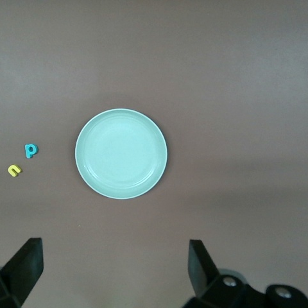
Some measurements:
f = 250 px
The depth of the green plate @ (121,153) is 56 cm.
